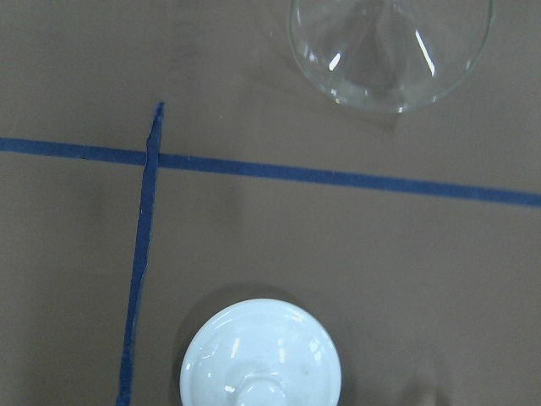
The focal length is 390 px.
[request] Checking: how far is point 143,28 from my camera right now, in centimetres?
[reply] 27.1cm
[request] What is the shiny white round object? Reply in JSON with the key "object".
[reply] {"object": "a small round dish, like a bowl or cup"}
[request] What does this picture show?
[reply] A shiny white round dish and a clear, see-through round vessel sit on a grey-brown surface marked with crossing blue lines.
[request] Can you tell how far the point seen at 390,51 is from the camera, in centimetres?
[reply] 27.6cm
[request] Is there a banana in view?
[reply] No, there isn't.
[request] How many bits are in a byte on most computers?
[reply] Eight bits
